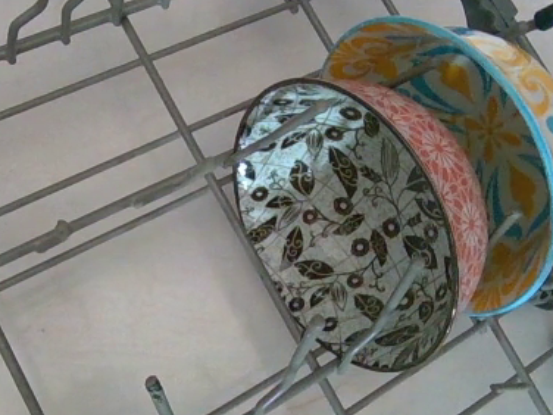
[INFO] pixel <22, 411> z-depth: 23.8 cm
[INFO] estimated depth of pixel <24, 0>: 28.9 cm
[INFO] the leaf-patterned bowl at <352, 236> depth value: 27.3 cm
